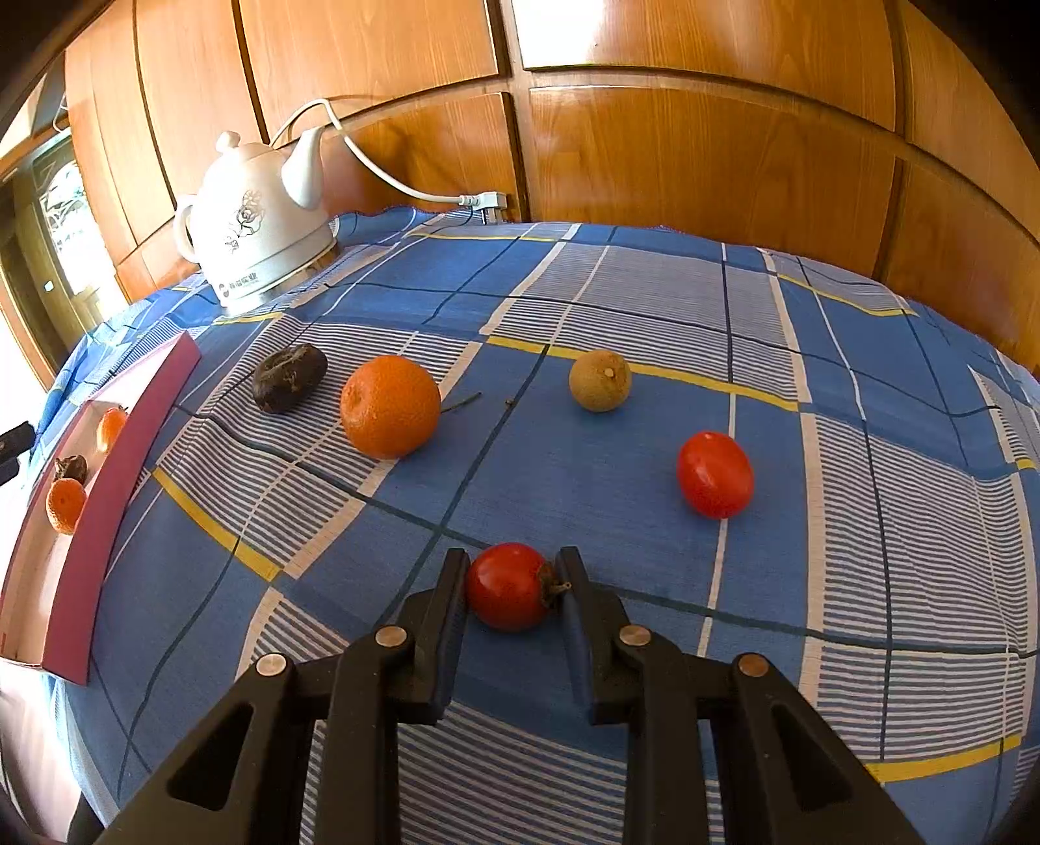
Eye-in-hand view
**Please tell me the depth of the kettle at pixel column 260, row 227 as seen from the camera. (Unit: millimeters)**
269

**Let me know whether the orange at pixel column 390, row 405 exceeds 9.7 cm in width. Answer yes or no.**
no

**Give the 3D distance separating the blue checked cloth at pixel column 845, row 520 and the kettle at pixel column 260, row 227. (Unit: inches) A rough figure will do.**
18

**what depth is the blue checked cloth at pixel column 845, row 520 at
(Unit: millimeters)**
114

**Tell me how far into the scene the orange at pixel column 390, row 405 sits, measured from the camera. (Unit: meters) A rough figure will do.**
0.14

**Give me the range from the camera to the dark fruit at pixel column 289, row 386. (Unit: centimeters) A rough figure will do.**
17

